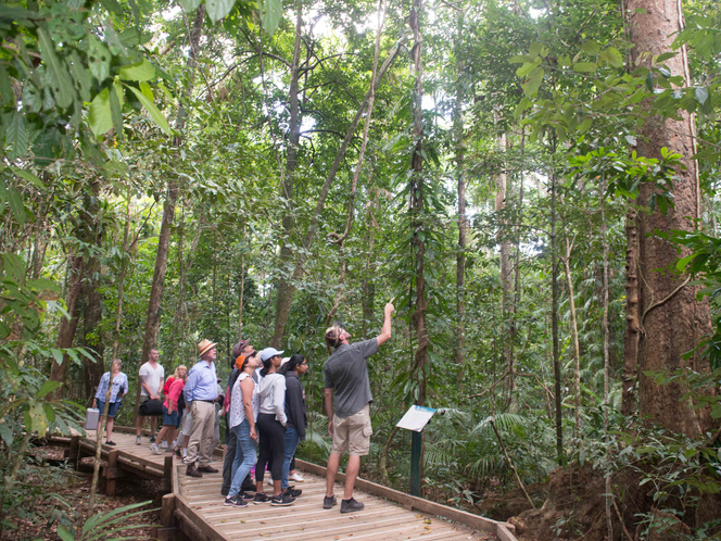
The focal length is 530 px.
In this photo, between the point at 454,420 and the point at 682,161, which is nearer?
the point at 682,161

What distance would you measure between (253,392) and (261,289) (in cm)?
1156

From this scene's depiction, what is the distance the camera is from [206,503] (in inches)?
221

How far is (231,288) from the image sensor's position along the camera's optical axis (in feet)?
50.2

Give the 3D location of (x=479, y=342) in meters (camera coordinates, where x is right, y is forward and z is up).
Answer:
(1.99, 8.86, -1.21)

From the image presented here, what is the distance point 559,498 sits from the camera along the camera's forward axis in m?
5.41

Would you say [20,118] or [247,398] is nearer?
[20,118]

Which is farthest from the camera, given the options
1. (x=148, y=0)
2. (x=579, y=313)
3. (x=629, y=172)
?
(x=579, y=313)

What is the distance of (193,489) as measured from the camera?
20.6 ft

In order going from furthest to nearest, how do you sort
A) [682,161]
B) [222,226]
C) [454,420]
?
1. [222,226]
2. [454,420]
3. [682,161]

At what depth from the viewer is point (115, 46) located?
136 centimetres

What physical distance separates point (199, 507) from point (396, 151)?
4898mm

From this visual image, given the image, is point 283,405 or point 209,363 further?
point 209,363

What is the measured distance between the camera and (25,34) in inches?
86.7

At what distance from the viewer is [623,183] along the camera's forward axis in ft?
12.3

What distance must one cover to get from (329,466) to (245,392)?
1.12m

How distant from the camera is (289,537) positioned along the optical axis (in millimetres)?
4466

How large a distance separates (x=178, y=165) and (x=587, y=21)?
17.3 ft

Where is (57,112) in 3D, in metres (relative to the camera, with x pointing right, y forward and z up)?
(-1.16, 2.08, 0.61)

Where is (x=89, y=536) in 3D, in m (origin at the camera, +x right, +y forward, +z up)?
(-1.89, 3.80, -1.85)

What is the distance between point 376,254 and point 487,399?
303 centimetres

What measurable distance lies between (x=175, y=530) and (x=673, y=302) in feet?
17.1

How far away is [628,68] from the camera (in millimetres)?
5693
